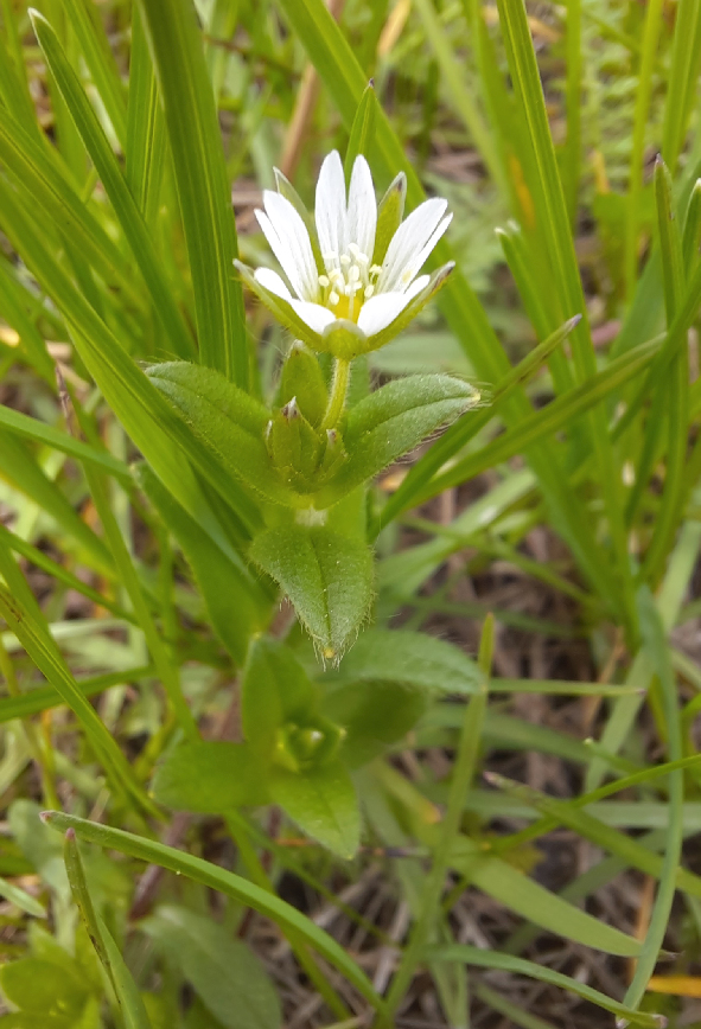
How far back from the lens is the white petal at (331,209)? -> about 7.9 centimeters
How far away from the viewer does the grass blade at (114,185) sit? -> about 7.7 centimeters
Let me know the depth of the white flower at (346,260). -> about 8.2 centimeters
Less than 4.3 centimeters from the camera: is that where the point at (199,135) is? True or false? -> false
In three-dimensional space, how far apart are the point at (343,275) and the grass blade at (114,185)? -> about 1.8 centimeters
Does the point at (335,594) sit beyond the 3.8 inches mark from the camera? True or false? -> false
